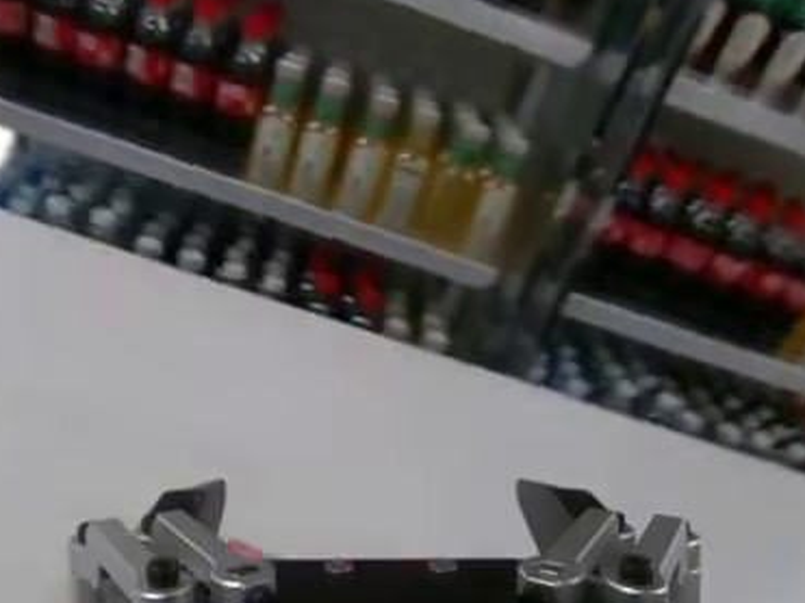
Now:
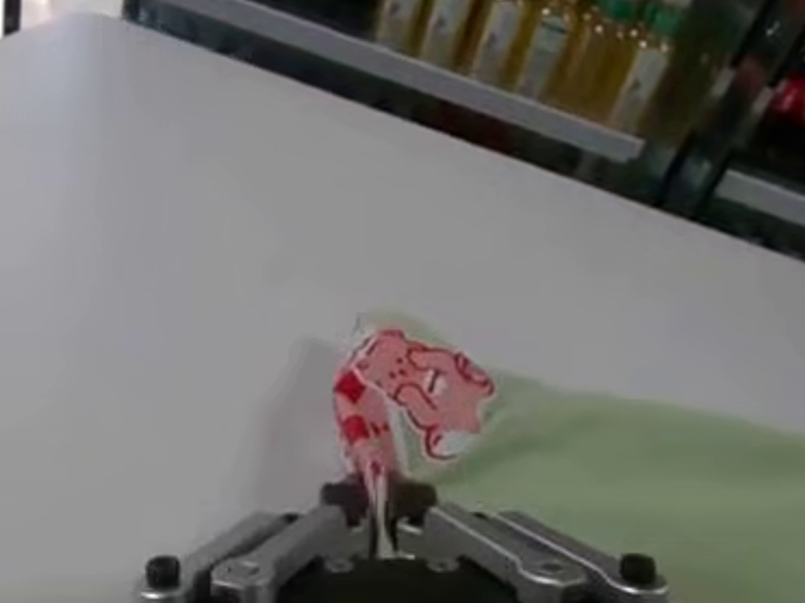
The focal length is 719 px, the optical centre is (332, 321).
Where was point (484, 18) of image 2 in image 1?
[348, 161]
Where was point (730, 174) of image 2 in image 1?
[574, 296]
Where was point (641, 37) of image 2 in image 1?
[488, 179]
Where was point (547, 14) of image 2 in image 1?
[405, 159]
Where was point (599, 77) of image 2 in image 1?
[454, 213]
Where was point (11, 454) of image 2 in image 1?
out of view
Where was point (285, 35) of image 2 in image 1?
[164, 175]
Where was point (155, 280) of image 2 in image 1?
out of view
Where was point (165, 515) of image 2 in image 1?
out of view
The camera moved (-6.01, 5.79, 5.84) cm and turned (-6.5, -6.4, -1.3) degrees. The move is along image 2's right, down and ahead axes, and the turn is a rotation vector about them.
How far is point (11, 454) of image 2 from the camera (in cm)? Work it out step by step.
Match in image 1: out of view, so can't triangulate
Estimated depth ≈ 20.4 cm
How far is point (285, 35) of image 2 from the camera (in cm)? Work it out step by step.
Match in image 1: (164, 175)
Lens distortion: small
With the camera's turn undone = (164, 175) rotated by (6.5, 6.4, 1.3) degrees = (247, 88)
Parallax in y = 88 - 35 = 53 px
Pixels from centre = 88 - 321 = -233 px
Depth = (focal length × move down - pixels from centre × move ahead) / parallax = (719 × 5.79 - (-233) × 5.84) / 53 = (4163.01 - (-1360.72)) / 53 = 5523.73 / 53 = 104.2 cm
